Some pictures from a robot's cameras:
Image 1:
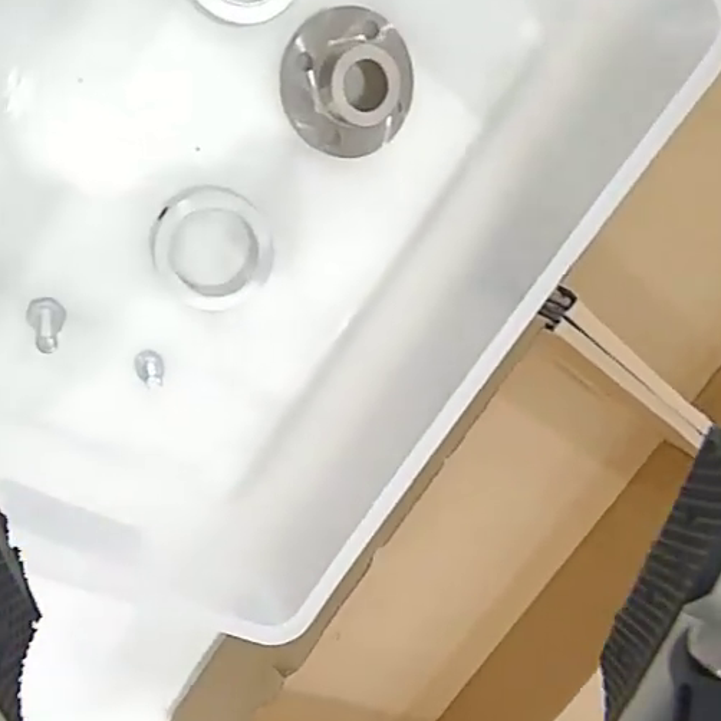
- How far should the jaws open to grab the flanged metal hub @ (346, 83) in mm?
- 52mm
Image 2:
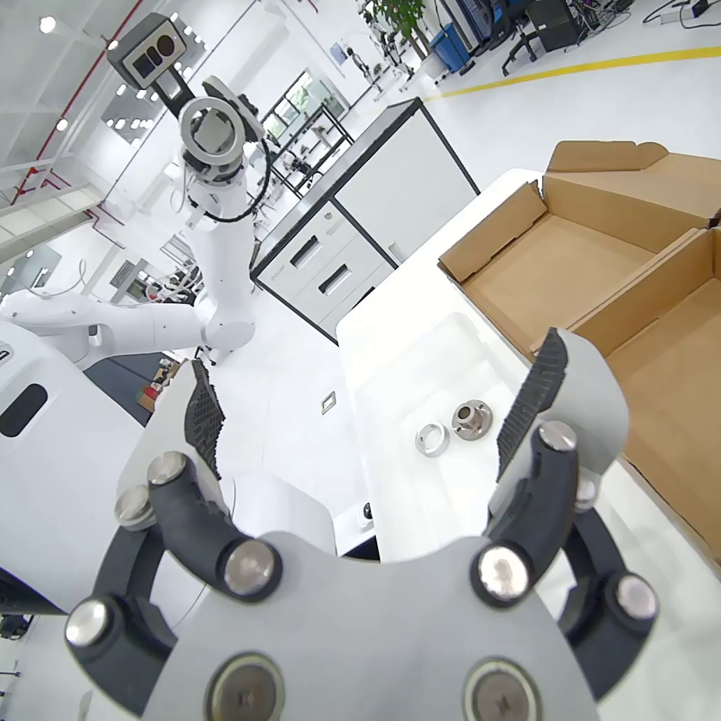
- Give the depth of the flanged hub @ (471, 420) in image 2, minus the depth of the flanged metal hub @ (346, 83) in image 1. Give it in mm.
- 158mm
